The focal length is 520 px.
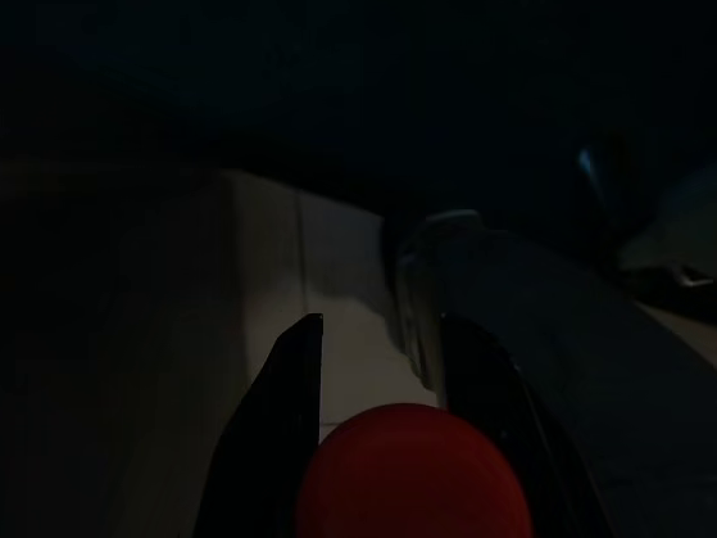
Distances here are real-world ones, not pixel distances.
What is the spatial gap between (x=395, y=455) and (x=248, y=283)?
642mm

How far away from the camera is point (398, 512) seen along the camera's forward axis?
62 mm

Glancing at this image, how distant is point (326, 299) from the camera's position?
0.694 meters

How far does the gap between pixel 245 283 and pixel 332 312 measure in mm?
124

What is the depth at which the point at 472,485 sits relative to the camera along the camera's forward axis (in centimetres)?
6.3

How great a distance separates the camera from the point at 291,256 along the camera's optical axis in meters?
0.686

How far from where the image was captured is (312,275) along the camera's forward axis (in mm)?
689

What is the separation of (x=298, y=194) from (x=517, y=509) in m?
0.619

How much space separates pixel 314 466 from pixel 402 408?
0.047ft

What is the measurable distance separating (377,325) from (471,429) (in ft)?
2.053

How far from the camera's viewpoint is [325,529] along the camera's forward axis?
0.204 feet

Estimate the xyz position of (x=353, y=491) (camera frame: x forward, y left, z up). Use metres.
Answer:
(0.063, 0.001, -0.027)

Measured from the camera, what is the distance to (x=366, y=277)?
0.683 m

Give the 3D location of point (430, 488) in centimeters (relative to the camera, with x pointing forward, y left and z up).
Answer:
(6.3, -0.9, -2.7)

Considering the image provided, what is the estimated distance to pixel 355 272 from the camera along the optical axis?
0.684 m

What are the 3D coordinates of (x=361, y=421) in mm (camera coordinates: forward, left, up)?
(71, 0, -21)

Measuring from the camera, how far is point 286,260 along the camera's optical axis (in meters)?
0.689
